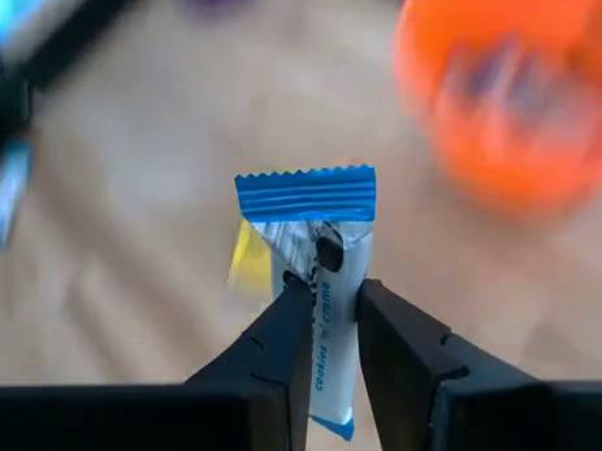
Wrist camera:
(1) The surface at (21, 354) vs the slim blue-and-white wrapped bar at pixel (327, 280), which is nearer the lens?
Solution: The slim blue-and-white wrapped bar at pixel (327, 280)
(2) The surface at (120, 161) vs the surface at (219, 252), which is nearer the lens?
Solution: The surface at (219, 252)
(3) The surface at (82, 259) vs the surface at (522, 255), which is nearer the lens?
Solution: The surface at (522, 255)
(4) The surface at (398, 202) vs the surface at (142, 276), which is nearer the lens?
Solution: The surface at (398, 202)
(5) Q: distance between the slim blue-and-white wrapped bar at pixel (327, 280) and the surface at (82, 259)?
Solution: Approx. 340 mm
